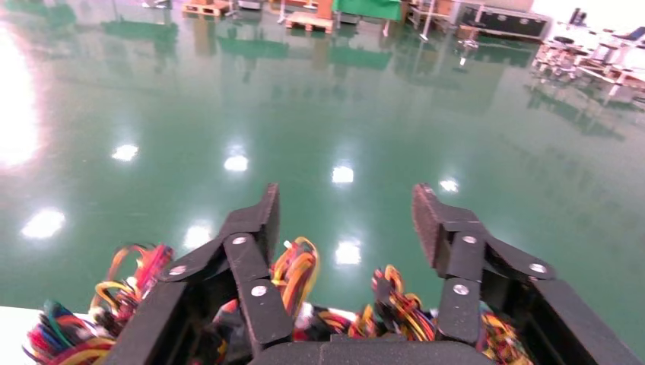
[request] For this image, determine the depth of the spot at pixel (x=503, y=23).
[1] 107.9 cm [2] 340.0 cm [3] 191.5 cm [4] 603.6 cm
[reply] 4
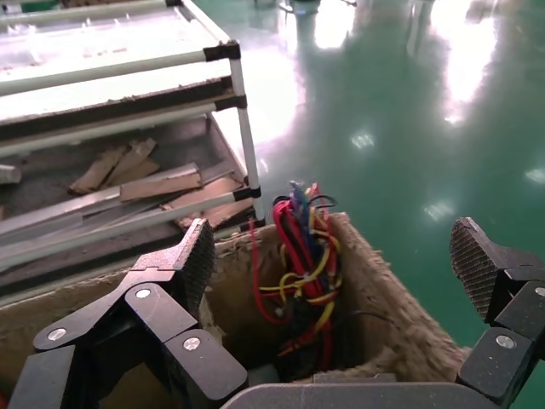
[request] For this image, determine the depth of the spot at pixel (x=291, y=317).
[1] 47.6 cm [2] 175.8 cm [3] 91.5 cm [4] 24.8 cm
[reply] 4
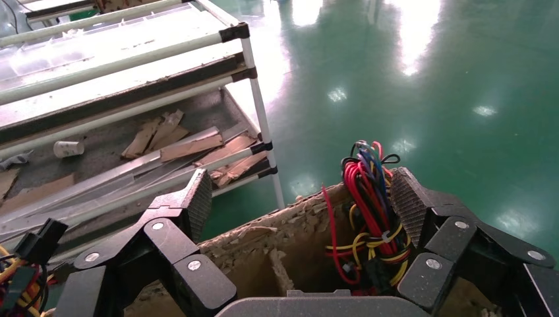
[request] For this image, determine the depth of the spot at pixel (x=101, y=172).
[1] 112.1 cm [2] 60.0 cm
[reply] 1
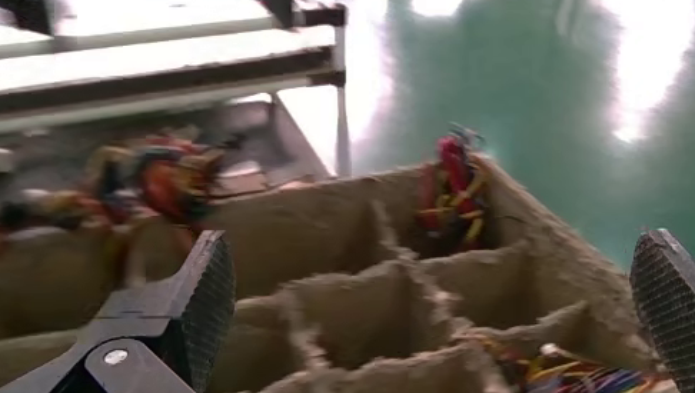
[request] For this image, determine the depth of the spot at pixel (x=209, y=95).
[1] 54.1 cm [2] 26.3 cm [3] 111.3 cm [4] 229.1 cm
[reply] 3
